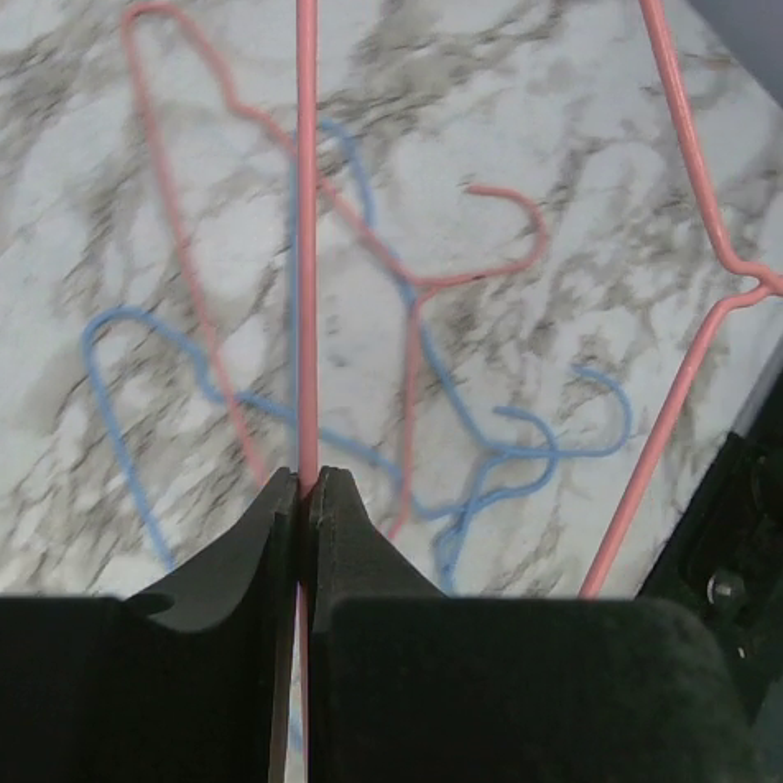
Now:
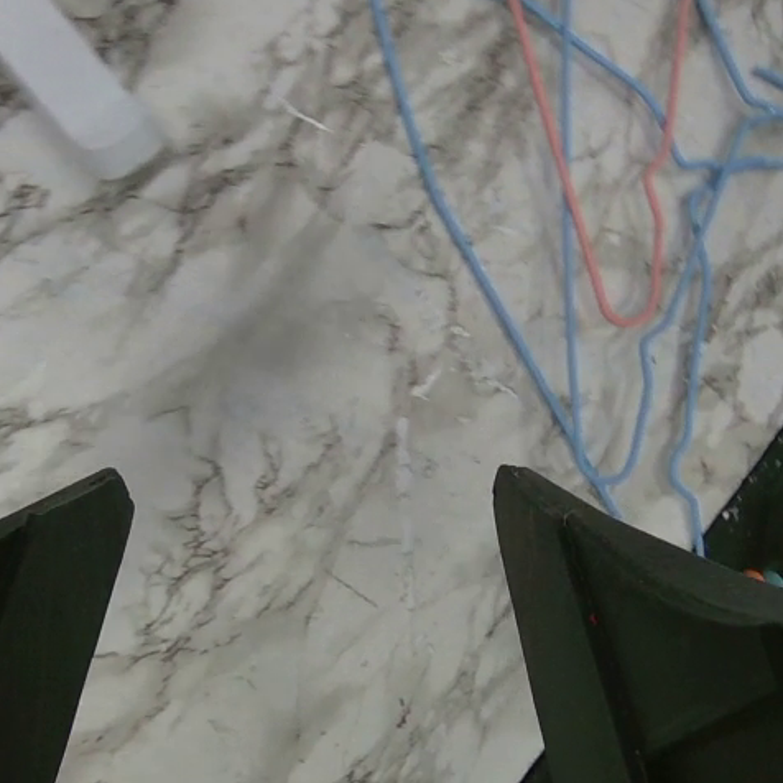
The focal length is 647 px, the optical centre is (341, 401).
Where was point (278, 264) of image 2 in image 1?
hidden
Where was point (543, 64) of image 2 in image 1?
[285, 449]
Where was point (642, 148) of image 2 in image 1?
[390, 503]
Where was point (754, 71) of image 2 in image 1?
[494, 409]
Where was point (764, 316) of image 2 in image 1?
hidden
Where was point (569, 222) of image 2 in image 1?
hidden
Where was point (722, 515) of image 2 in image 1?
out of view
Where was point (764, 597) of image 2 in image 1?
on the gripper
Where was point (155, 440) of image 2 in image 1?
out of view
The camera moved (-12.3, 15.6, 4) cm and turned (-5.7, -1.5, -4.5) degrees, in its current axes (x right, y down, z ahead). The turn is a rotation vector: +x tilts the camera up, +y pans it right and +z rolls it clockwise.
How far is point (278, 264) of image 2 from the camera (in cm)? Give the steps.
Match in image 1: hidden, so can't triangulate
Depth ≈ 28.5 cm
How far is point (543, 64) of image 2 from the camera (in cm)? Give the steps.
Match in image 1: (285, 449)
Lens distortion: small
With the camera's turn undone = (285, 449) rotated by (5.7, 1.5, 4.5) degrees = (301, 381)
Shift in y = 381 - 64 = 317 px
Pixels from centre = 381 - 401 = -20 px
Depth = (focal length * move down - pixels from centre * move ahead) / shift = (647 * 15.6 - (-20) * 4) / 317 = (10093.2 - (-80)) / 317 = 10173.2 / 317 = 32.1 cm
